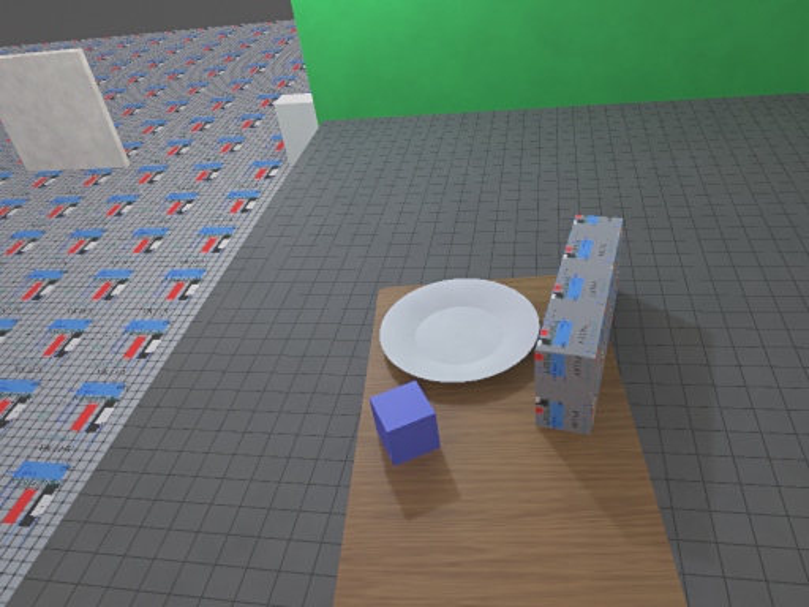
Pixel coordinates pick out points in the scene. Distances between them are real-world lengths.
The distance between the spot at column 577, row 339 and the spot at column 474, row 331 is 7 inches.
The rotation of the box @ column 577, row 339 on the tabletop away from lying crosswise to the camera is 70 deg.
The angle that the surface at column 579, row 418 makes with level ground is 90 deg.
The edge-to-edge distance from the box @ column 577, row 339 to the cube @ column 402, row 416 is 3 inches.
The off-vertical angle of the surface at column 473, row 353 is 88 deg.
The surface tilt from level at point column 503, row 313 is 21 deg.
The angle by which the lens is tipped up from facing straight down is 53 deg.
